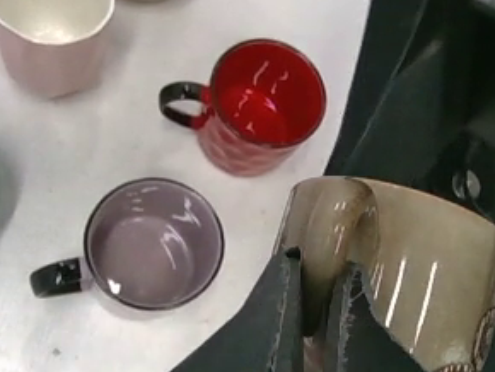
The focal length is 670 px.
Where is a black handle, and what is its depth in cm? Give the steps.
Pixel: (58, 279)
Edges: (32, 283), (80, 273)
Size in pixels = √((80 − 32)² + (283 − 273)²) = 49 px
True size ≈ 2.9 cm
Distance from the camera = focal length × true size / size in pixels = 670 × 2.9 / 49 = 39.7 cm
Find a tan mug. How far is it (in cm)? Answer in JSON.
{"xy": [434, 258], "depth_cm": 16.2}
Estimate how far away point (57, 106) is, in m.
0.52
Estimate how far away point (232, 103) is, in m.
0.57
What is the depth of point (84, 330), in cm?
48.4
